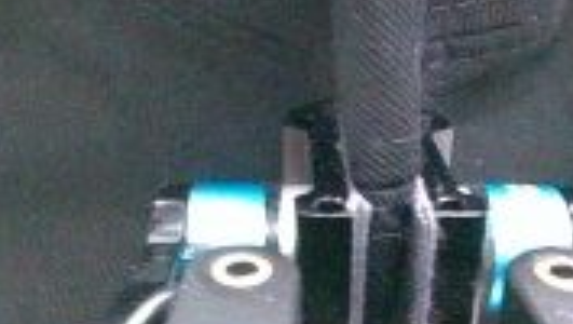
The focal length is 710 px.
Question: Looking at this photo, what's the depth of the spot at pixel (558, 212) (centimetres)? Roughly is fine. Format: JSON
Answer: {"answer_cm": 9}

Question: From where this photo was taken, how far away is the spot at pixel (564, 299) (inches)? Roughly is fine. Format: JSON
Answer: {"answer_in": 3}

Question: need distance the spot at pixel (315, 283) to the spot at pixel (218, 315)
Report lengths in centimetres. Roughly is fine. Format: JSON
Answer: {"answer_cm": 2}

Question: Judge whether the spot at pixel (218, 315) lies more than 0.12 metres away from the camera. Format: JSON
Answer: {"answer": false}

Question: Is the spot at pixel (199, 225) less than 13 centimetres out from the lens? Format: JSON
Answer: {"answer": true}

